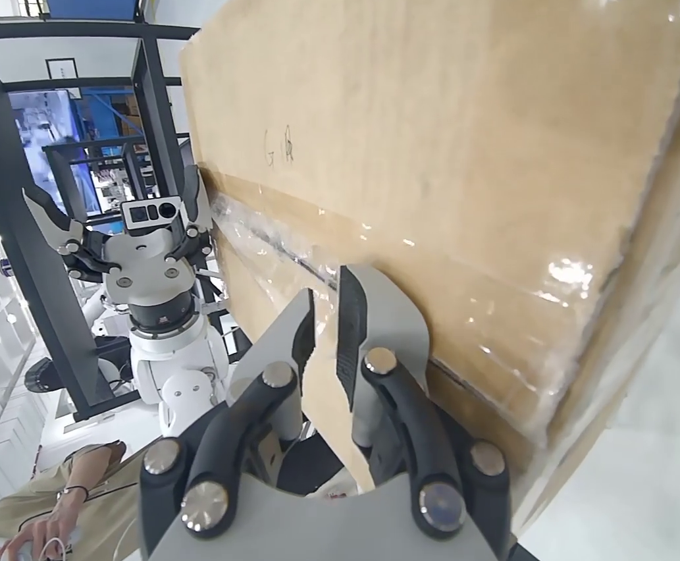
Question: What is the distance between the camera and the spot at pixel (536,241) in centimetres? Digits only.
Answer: 6.8

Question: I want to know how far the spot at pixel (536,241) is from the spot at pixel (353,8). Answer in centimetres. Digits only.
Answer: 8.2

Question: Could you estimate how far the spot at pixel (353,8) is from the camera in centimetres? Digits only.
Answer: 8.6

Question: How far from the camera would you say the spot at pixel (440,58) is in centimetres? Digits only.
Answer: 7.2

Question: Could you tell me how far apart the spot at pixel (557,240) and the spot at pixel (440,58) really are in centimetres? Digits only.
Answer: 5.0

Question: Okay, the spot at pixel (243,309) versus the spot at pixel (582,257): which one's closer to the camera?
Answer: spot at pixel (582,257)

